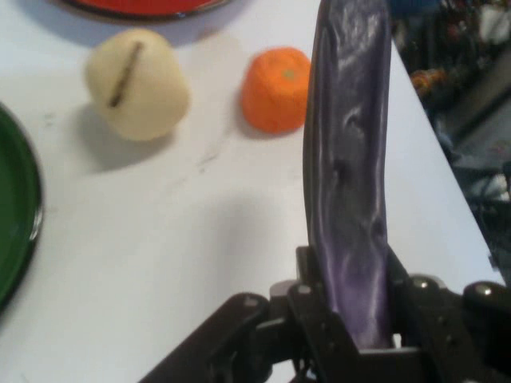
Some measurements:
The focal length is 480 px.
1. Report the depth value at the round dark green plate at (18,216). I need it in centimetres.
Approx. 33.3cm.
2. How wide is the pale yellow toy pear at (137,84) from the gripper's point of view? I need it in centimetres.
Approx. 6.4cm.
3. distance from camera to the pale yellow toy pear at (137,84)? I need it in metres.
Approx. 0.315m.
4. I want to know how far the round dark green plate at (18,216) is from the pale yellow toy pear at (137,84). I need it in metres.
Approx. 0.123m.
